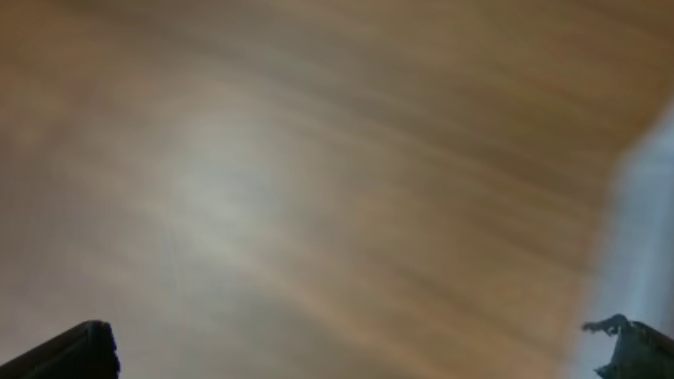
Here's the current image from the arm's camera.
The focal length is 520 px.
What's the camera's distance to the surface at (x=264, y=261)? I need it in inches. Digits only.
13.0
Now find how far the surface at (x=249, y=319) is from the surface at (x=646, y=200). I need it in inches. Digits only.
10.2
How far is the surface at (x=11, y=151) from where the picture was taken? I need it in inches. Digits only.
14.6
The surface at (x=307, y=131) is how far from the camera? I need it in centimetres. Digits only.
35.3
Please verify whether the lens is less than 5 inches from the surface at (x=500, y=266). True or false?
False.
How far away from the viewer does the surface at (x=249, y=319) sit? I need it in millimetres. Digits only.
321
